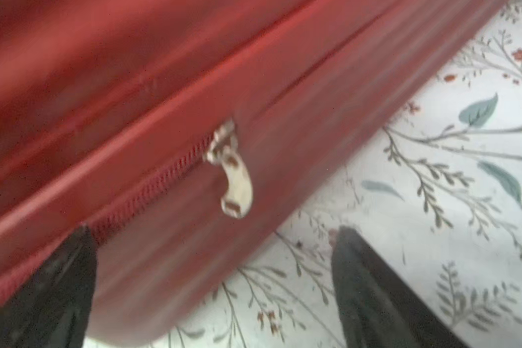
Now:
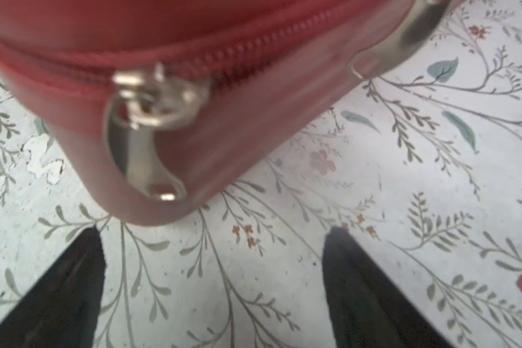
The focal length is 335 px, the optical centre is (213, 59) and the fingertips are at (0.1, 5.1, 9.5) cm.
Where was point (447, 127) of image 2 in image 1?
[484, 181]
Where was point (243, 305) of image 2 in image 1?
out of view
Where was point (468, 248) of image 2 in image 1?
[513, 328]
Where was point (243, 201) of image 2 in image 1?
[266, 287]
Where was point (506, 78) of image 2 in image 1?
out of view
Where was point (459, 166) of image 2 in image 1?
[500, 227]
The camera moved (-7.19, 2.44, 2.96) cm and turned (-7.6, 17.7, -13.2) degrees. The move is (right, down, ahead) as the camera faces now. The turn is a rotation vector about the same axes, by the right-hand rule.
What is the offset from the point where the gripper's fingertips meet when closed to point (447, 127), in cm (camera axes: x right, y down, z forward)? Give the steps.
Same point in image 1: (484, 181)
Lens distortion: small
Corrected for the turn = (484, 181) rotated by (7.6, -17.7, 13.2) degrees = (315, 155)
Parallax in x = 315 − 447 = -132 px
Pixels from centre = 315 − 213 = 102 px
Depth = (focal length × move right − pixels from centre × move ahead) ÷ parallax = (335 × (-7.19) − 102 × 2.96) ÷ (-132) = (-2408.65 − 301.92) ÷ (-132) = -2710.57 ÷ (-132) = 20.5 cm
Right of the camera ≈ 14.4 cm
Down from the camera ≈ 3.9 cm
From the fingertips = (right, down, depth) − fingertips = (14.4, 3.9, 20.5) − (0.1, 5.1, 9.5) = (14.3, -1.2, 11.0) cm
Is that point where the fingertips would close? no
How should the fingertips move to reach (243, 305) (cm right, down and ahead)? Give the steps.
Same point in image 1: out of view, so can't triangulate
Depth ≈ 14.6 cm
Right of the camera ≈ 1.3 cm
Down from the camera ≈ 10.1 cm
From the fingertips = (right, down, depth) − fingertips = (1.3, 10.1, 14.6) − (0.1, 5.1, 9.5) = (1.2, 5.0, 5.1) cm
Is that point where the fingertips would close? no
